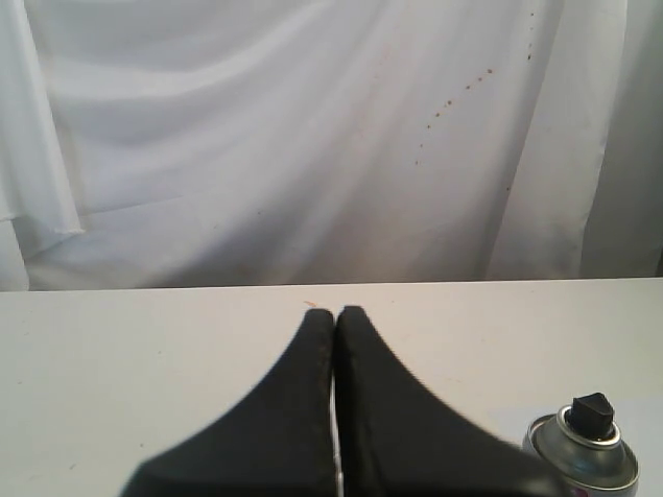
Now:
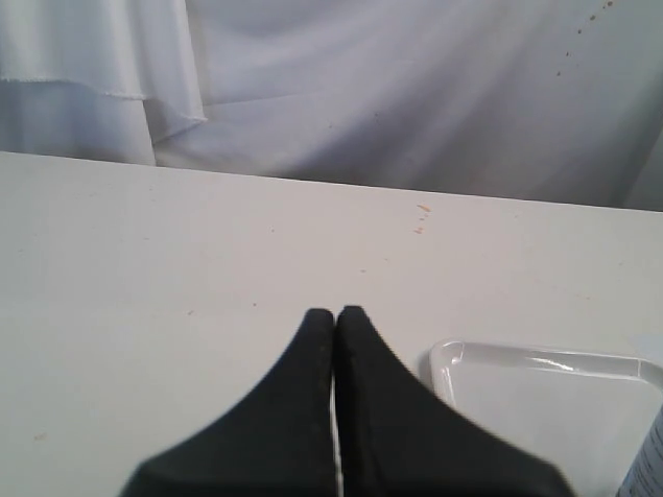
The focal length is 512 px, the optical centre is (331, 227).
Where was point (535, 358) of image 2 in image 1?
hidden
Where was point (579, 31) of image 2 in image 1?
[427, 131]
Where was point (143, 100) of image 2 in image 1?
[12, 220]
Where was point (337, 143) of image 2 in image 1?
[223, 242]
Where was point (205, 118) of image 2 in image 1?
[81, 230]
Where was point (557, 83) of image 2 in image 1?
[415, 174]
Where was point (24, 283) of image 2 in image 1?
out of view
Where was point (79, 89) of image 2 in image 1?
out of view
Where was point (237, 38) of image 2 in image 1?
[111, 151]
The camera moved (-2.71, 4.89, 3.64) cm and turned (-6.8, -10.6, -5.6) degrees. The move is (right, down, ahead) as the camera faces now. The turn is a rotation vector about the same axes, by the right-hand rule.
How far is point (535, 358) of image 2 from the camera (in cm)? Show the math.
Same point in image 1: hidden, so can't triangulate
Depth by eye ≈ 41.4 cm
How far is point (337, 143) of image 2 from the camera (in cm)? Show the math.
Same point in image 1: (223, 242)
Lens distortion: small
Corrected for the turn = (223, 242) rotated by (6.8, 10.6, 5.6) degrees = (321, 175)
Parallax in y = 175 − 143 = 32 px
Pixels from centre = 175 − 227 = -52 px
Depth = (focal length × move down − pixels from centre × move ahead) / parallax = (512 × 4.89 − (-52) × 3.64) / 32 = (2503.68 − (-189.28)) / 32 = 2692.96 / 32 = 84.2 cm
